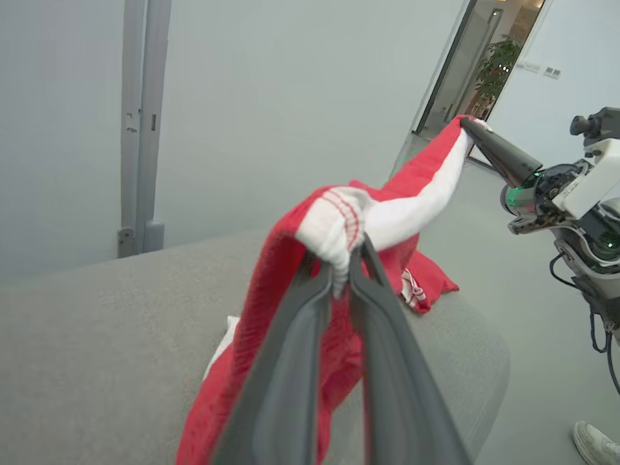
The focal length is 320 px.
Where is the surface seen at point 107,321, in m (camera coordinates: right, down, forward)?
(-0.235, 0.103, 0.376)

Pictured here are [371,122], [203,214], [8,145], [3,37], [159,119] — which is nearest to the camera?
[3,37]

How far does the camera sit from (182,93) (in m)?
0.666

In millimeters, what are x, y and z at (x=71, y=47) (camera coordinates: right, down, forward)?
(-388, -302, 503)

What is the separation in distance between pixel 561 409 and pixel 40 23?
152.3 centimetres

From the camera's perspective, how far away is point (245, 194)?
92.5 cm

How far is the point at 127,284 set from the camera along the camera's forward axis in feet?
1.420

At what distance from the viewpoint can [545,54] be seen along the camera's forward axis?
2.634 metres

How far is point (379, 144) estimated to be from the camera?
46.87 inches

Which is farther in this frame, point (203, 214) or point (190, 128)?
point (203, 214)

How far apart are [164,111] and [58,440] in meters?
0.592

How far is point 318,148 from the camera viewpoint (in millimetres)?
1001

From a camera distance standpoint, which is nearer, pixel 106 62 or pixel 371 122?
pixel 106 62

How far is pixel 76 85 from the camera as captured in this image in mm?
539

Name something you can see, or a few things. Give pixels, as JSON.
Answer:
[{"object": "garment", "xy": [336, 226]}]

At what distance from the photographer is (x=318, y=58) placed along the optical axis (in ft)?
2.679

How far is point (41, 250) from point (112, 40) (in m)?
0.432

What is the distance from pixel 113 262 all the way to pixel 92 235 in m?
0.306
